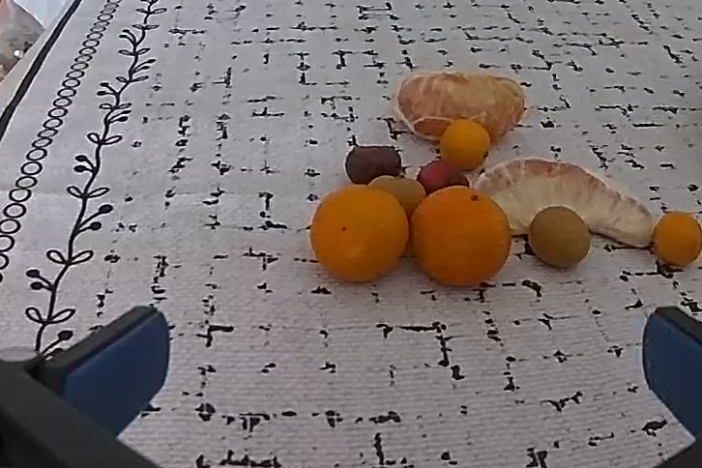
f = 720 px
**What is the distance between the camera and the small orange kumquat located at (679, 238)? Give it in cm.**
The camera is 30.8 cm from the small orange kumquat located at (679, 238).

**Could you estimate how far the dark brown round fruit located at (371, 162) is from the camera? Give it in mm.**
333 mm.

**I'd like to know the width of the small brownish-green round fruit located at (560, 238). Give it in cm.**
That'd be about 2.8 cm.

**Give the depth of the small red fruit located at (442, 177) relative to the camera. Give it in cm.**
It's about 32.2 cm away.

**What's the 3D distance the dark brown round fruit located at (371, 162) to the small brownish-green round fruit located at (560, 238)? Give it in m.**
Approximately 0.093 m.

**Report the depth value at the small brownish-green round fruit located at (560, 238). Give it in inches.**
Roughly 11.8 in.

